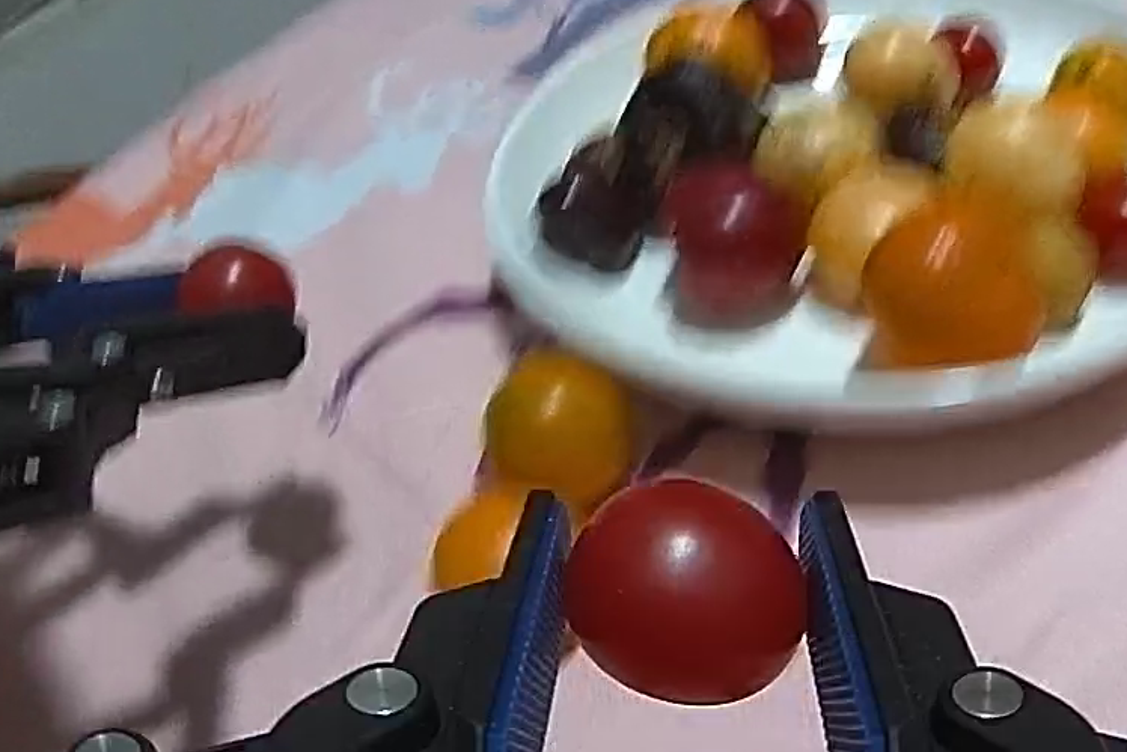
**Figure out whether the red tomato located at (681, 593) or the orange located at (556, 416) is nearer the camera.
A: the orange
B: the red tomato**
B

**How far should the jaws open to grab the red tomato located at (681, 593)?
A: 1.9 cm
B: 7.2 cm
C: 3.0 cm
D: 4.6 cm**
C

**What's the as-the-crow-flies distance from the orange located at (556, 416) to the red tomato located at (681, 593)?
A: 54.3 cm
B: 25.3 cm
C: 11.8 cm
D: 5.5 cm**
C

